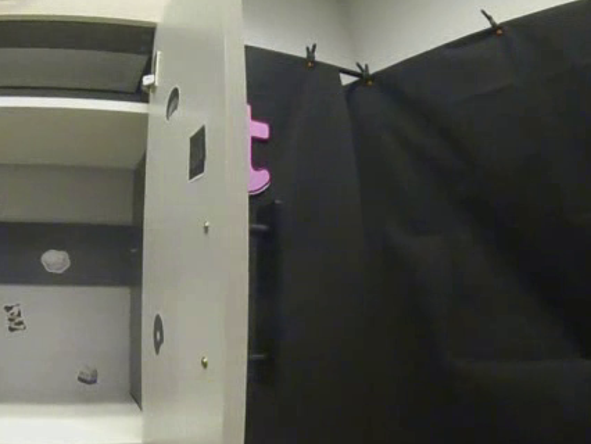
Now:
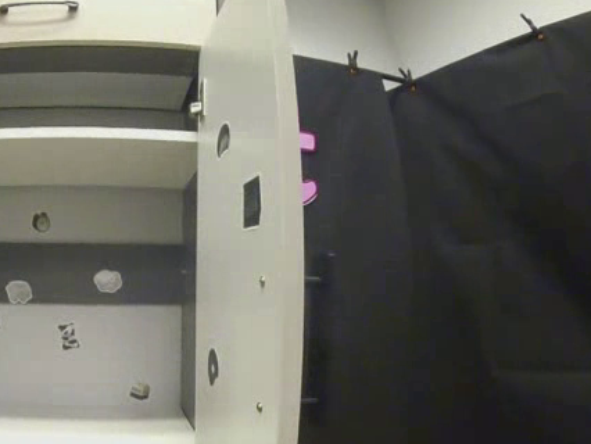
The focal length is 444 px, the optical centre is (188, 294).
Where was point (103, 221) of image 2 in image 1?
[52, 201]
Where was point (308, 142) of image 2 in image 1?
[261, 128]
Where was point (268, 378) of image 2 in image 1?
[212, 330]
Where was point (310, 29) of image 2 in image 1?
[270, 24]
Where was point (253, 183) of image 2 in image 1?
[198, 134]
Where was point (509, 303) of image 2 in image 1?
[465, 291]
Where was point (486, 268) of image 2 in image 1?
[440, 257]
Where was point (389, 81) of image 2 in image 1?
[346, 75]
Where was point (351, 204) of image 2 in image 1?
[304, 195]
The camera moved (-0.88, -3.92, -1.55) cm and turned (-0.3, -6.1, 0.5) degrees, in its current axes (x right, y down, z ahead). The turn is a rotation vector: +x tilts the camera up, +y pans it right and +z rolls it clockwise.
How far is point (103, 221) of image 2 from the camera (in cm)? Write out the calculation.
In image 1: (52, 201)
Lens distortion: too large to triangulate
Depth: about 78.4 cm
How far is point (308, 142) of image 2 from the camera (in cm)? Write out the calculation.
In image 1: (261, 128)
Lens distortion: too large to triangulate
Depth: about 103.9 cm
